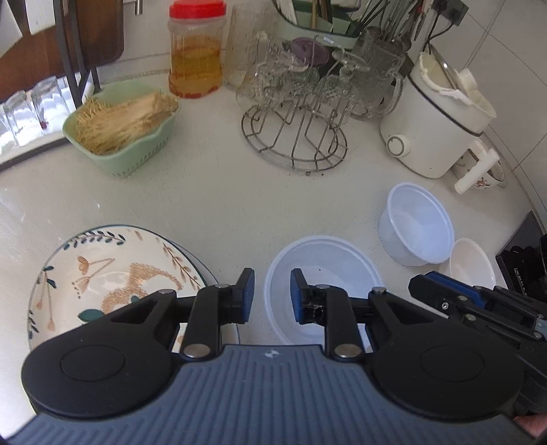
Along the viewing direction, how far away is the bench at pixel <212, 192>?
a: 0.66 m
b: 0.30 m
c: 0.14 m
Answer:
b: 0.30 m
Along the viewing direction, how far away is the pale plastic shallow bowl at pixel <331, 266>?
a: 0.25 m
b: 0.06 m
c: 0.12 m
d: 0.03 m
Answer:
a: 0.25 m
Along the viewing direction, how far away is the white cooker at pixel <441, 123>?
a: 0.66 m
b: 0.32 m
Answer:
b: 0.32 m
